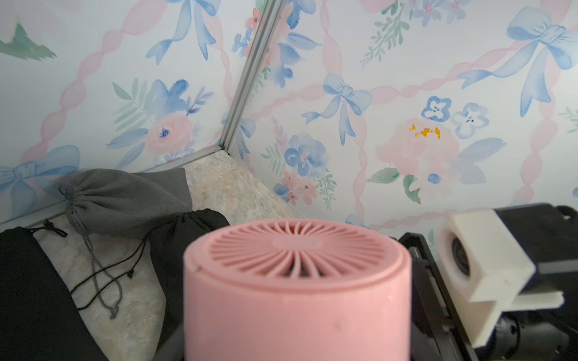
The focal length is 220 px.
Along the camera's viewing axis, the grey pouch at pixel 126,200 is 41 centimeters out.
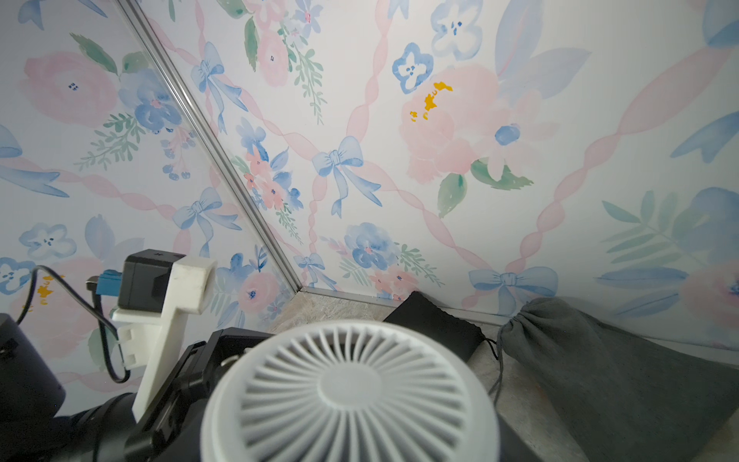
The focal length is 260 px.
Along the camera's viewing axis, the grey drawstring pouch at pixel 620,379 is 32 centimeters out.
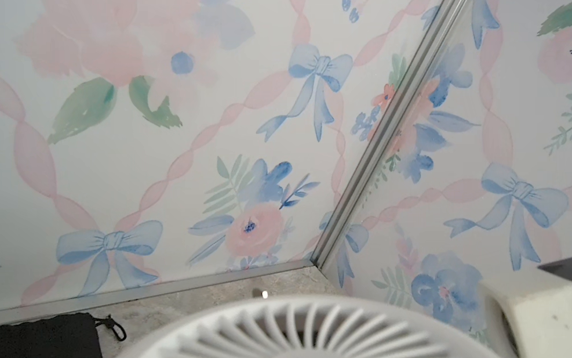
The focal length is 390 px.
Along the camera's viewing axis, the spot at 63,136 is 46 centimeters out.
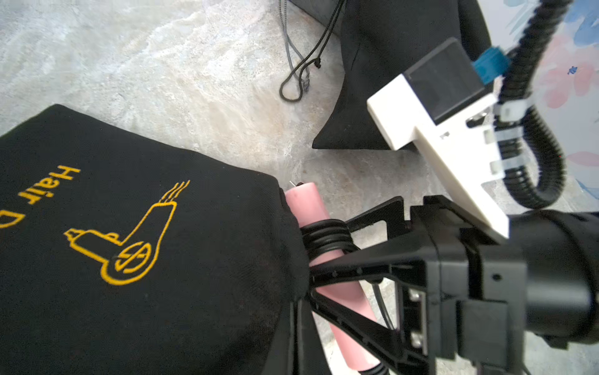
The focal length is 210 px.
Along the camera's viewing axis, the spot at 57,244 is 16 centimeters out.
